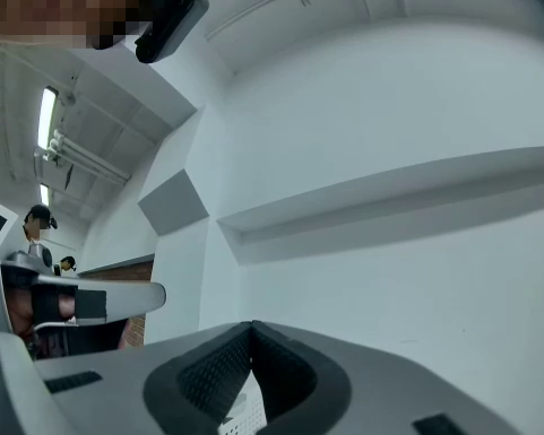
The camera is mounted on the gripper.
- Pixel <162, 267> from pixel <279, 222>, distance? Answer in cm.
- I get 53.6 cm.
- If I'm looking through this camera, how far away is pixel <279, 222>? Answer in cm.
- Its depth is about 65.0 cm.
- Am I right that pixel <162, 267> is closer to the camera than pixel <178, 133>, or not? Return a boolean.
- True
